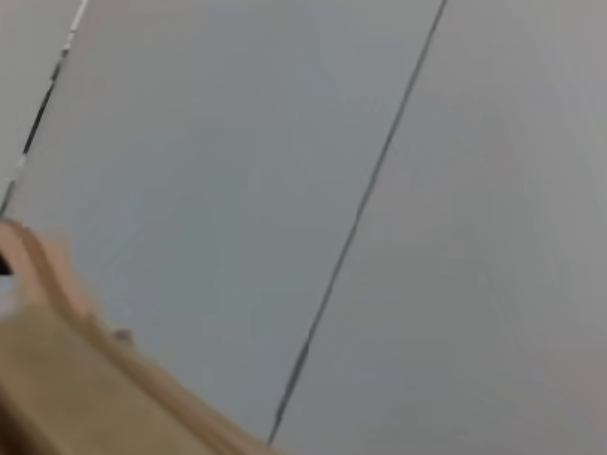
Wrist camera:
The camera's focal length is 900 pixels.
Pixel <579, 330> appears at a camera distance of 18.7 inches.
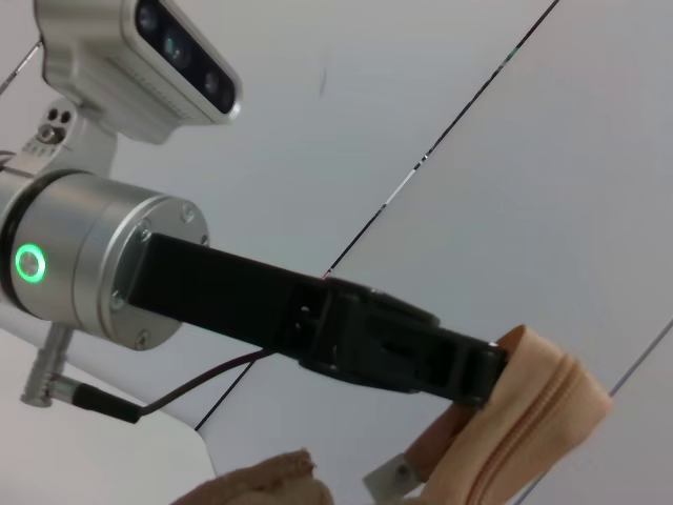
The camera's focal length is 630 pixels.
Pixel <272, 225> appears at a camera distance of 29.9 inches.
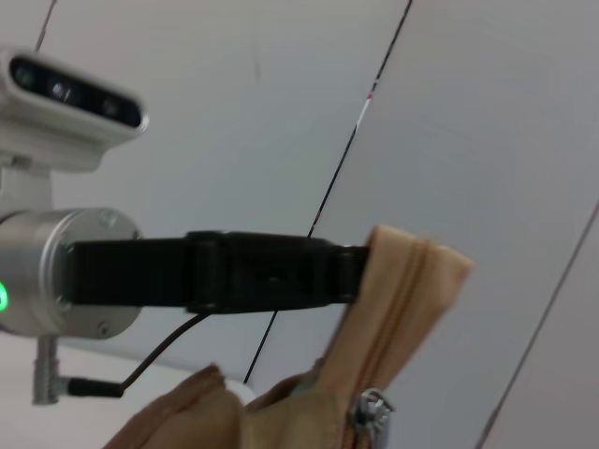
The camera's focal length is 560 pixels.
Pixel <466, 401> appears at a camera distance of 19.8 inches.
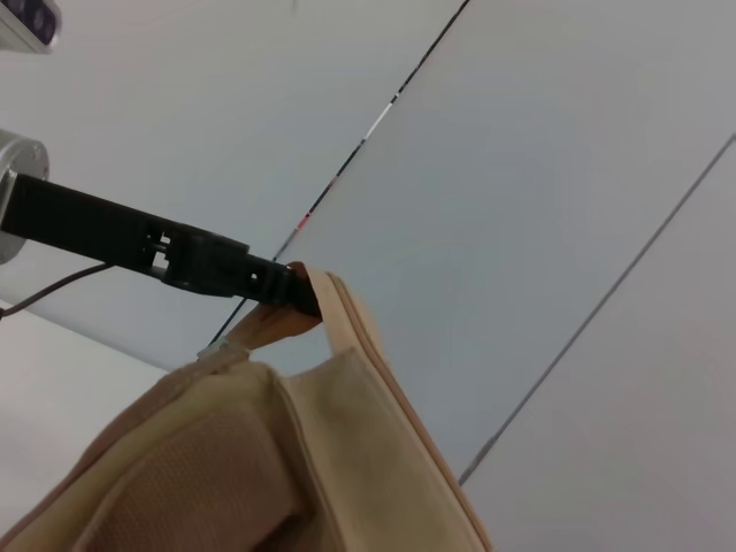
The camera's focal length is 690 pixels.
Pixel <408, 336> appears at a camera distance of 24.8 inches.
